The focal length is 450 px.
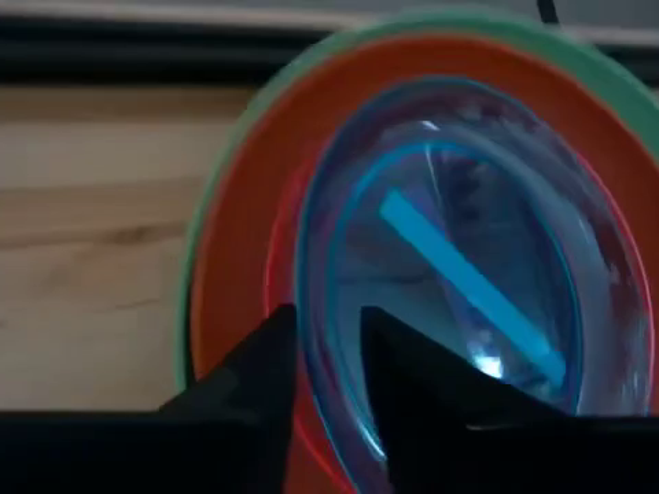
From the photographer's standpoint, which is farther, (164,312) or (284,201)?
(164,312)

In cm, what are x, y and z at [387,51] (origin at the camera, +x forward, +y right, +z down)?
(13.8, 1.8, -6.0)

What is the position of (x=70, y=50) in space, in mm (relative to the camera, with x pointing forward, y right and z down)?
(153, -93, -71)

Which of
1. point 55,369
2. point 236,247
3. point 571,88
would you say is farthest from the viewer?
point 571,88

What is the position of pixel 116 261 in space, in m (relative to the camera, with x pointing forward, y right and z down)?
(0.154, -0.077, 0.005)

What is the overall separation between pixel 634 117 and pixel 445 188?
81 mm

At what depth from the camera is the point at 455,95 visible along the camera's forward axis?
151 millimetres

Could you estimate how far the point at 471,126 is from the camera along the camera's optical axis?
0.156 meters

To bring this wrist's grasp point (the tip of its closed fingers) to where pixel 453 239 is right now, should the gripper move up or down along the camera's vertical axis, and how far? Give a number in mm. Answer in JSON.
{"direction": "up", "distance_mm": 23}

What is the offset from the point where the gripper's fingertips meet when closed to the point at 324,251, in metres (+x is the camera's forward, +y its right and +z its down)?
(0.022, -0.003, -0.019)

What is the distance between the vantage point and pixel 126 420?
0.110 ft

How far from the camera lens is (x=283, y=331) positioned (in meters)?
0.087

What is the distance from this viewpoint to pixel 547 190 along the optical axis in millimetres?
165

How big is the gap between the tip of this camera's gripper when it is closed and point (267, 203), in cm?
3.9

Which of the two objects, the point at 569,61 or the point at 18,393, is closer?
the point at 18,393

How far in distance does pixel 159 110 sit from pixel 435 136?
0.340 ft

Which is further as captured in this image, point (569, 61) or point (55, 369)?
point (569, 61)

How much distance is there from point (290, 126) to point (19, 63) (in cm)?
10.5

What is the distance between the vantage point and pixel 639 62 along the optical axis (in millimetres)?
257

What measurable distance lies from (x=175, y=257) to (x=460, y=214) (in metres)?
0.102

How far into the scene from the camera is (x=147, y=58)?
162 millimetres

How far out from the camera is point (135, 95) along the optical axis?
16.6 centimetres

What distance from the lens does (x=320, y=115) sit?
0.430 ft

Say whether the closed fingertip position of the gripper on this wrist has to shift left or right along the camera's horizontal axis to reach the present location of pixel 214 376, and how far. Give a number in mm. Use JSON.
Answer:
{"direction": "left", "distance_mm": 19}

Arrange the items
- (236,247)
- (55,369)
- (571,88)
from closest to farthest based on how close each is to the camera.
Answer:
(236,247) → (55,369) → (571,88)
